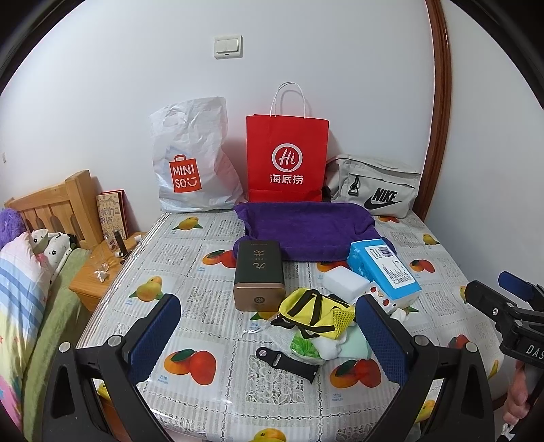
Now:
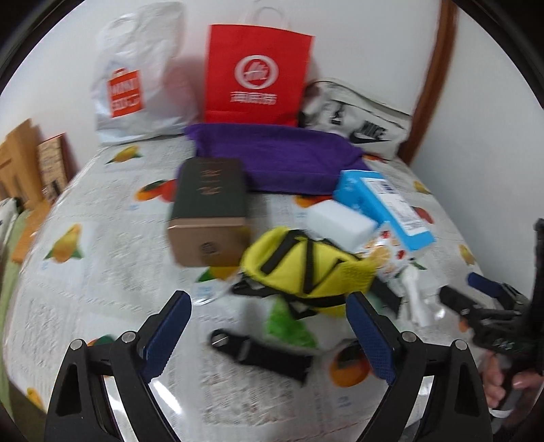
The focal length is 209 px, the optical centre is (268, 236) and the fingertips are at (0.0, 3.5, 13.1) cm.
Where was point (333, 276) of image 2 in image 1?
[328, 315]
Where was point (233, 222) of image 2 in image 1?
[274, 286]
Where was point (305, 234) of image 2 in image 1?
[318, 292]
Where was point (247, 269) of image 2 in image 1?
[281, 313]
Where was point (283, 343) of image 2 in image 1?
[300, 355]
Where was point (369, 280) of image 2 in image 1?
[349, 320]
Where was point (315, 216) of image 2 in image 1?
[327, 279]
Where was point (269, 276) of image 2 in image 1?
[293, 317]
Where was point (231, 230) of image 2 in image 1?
[273, 290]
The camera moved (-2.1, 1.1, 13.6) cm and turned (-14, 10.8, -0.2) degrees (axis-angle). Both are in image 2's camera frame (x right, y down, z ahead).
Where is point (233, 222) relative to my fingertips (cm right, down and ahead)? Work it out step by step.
Match in image 1: (274, 286)
Lens distortion: too large to triangulate
Depth by eye ≈ 18.1 cm
Right of the camera = (x − centre x) × depth ÷ focal length = (233 − 268) × 18.1 ÷ 209 = -3.0 cm
Down from the camera = (y − centre y) × depth ÷ focal length = (222 − 236) × 18.1 ÷ 209 = -1.2 cm
From the fingertips = (right, down, depth) − fingertips = (-3.0, -1.2, 18.1) − (0.0, 3.5, 13.1) = (-3.0, -4.7, 5.0) cm
If I closed now, would that point be between the fingertips? no
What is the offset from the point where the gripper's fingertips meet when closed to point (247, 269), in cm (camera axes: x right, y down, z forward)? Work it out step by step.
Match in image 1: (281, 313)
Lens distortion: too large to triangulate
Depth by eye ≈ 17.0 cm
Right of the camera = (x − centre x) × depth ÷ focal length = (247 − 268) × 17.0 ÷ 209 = -1.7 cm
Down from the camera = (y − centre y) × depth ÷ focal length = (269 − 236) × 17.0 ÷ 209 = 2.7 cm
From the fingertips = (right, down, depth) − fingertips = (-1.7, 2.7, 17.0) − (0.0, 3.5, 13.1) = (-1.7, -0.8, 3.9) cm
If I closed now, would that point be between the fingertips? no
